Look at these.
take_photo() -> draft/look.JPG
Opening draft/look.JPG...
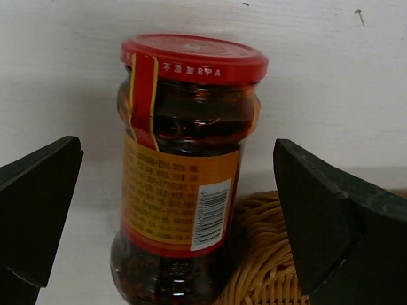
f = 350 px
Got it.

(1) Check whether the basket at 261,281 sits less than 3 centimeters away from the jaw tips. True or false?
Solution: False
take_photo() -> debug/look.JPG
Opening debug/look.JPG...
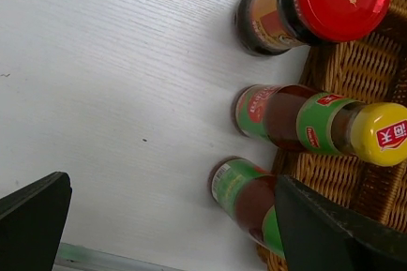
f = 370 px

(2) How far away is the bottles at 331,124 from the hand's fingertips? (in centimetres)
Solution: 11.3 centimeters
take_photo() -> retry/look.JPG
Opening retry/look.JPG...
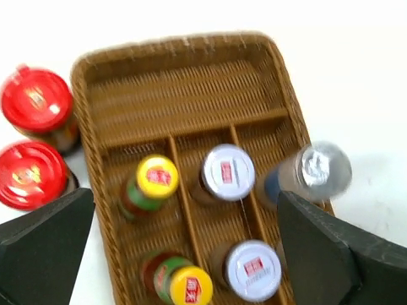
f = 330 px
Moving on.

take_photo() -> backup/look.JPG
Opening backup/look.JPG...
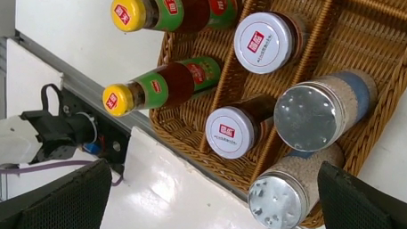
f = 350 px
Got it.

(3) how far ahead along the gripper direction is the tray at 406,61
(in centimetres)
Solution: 17.5 centimeters
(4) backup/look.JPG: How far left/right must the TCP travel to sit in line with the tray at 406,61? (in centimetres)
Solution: Right 17.3 centimeters
